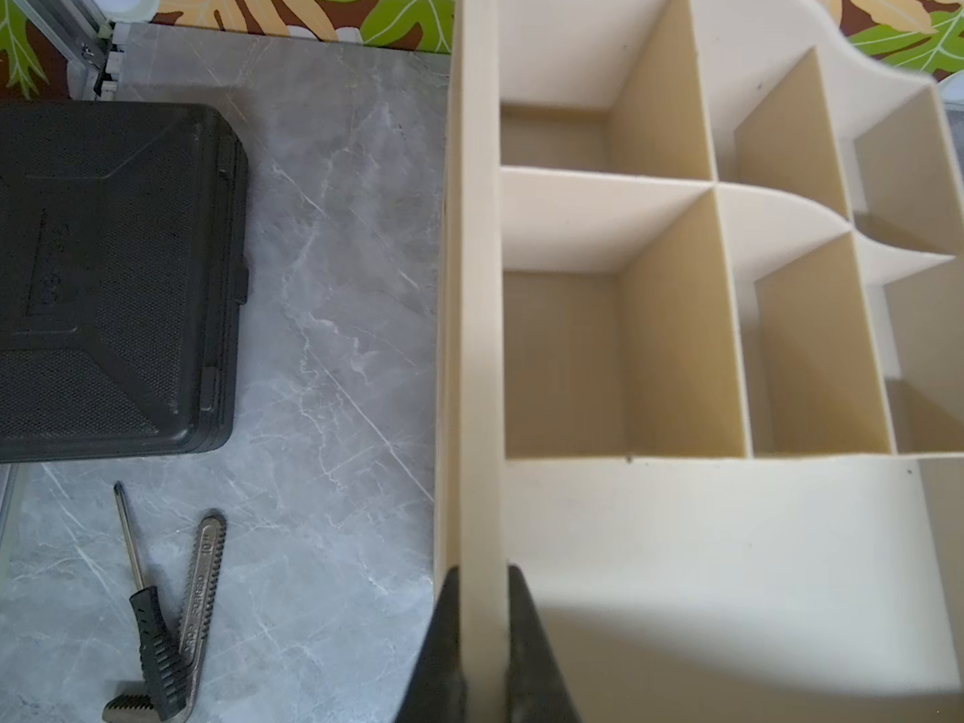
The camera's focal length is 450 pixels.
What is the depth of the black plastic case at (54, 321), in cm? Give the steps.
Real span ≈ 22.8 cm
Edges: (52, 459), (59, 101)
Apparent span = √((59 - 52)² + (459 - 101)²) = 358 px
Depth = focal length · real span / apparent span = 450 · 22.8 / 358 = 28.7 cm
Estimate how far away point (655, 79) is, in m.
0.153
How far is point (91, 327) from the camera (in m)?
0.284
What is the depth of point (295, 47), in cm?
41.7
